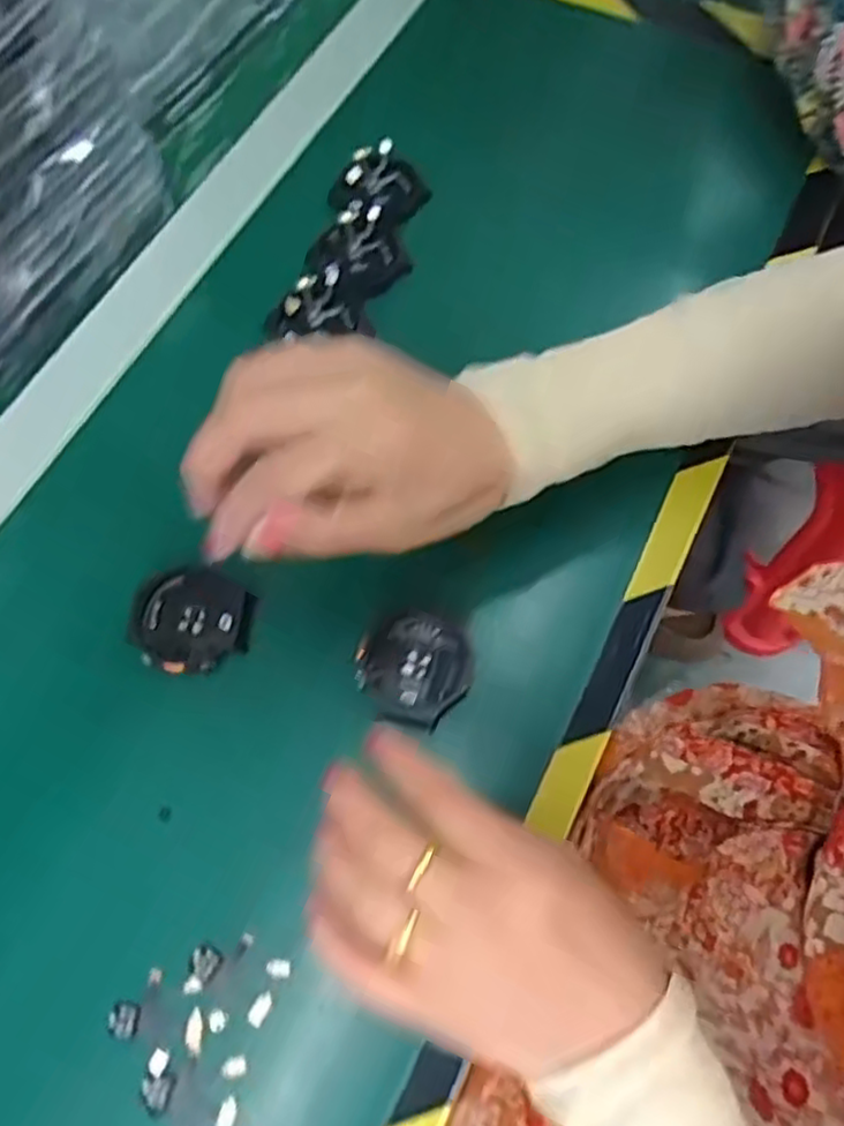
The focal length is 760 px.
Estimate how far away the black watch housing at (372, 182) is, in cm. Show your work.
Edges: (336, 214), (404, 159)
True span: about 5.0 cm
Span in the image = sqrt((404 - 336)^2 + (214 - 159)^2) = 87 px
Depth = focal length * true span / span in the image = 760 * 5.0 / 87 = 43.7 cm
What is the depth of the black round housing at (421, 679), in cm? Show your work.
Edges: (415, 611), (415, 729)
True span: about 5.1 cm
Span in the image = 729 - 611 = 118 px
Depth = focal length * true span / span in the image = 760 * 5.1 / 118 = 32.8 cm
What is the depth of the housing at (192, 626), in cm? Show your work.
Edges: (129, 617), (253, 617)
True span: about 5.6 cm
Span in the image = 253 - 129 = 124 px
Depth = focal length * true span / span in the image = 760 * 5.6 / 124 = 34.3 cm
